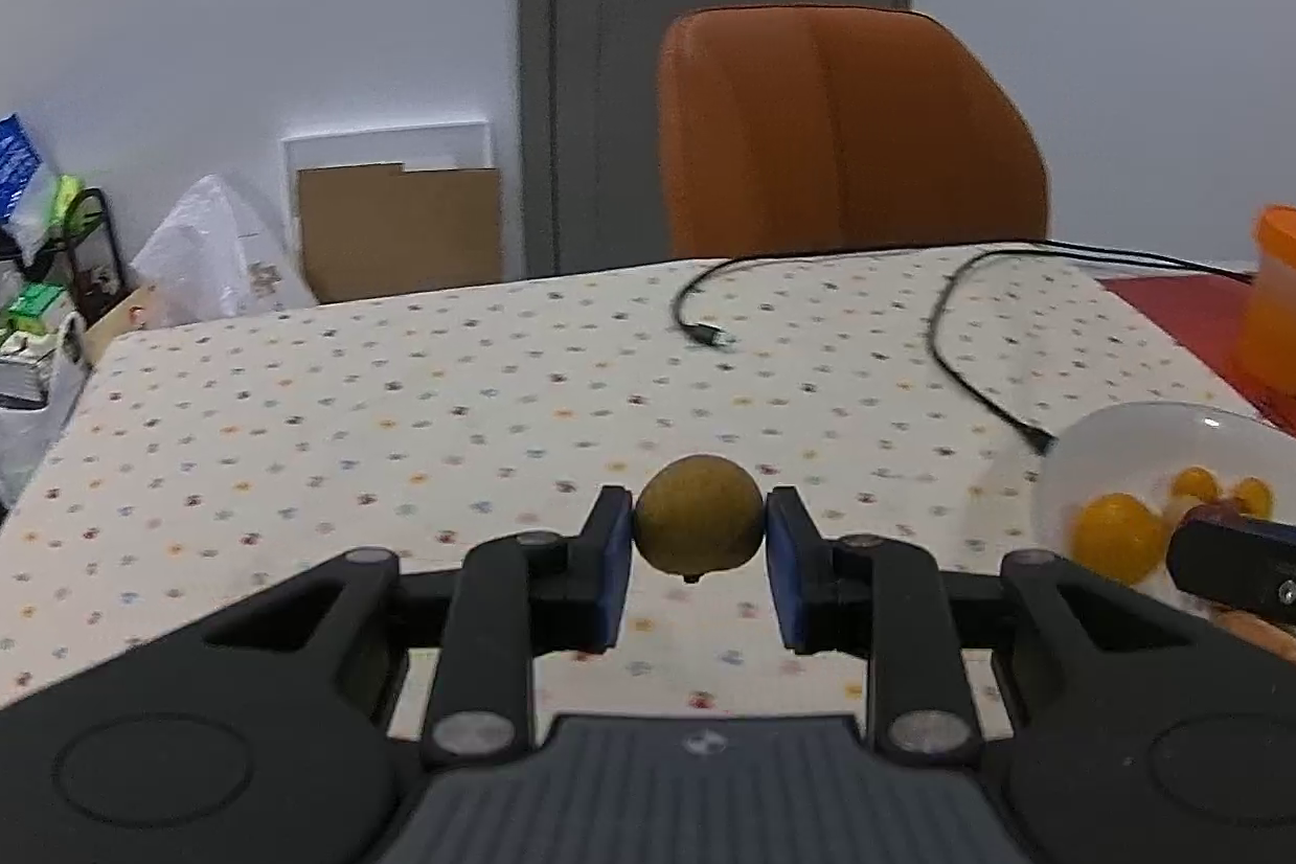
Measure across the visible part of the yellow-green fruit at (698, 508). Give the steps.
True size ≈ 2.2 cm
Edges: (698, 455), (698, 576)
Size in pixels = 576 - 455 = 121 px
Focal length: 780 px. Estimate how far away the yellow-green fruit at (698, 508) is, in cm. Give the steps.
Distance = focal length × true size / size in pixels = 780 × 2.2 / 121 = 14.2 cm
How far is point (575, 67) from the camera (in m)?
1.58
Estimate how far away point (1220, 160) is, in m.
0.93
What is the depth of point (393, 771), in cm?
5.3
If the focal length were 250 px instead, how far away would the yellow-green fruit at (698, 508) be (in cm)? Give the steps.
Distance = focal length × true size / size in pixels = 250 × 2.2 / 121 = 4.5 cm
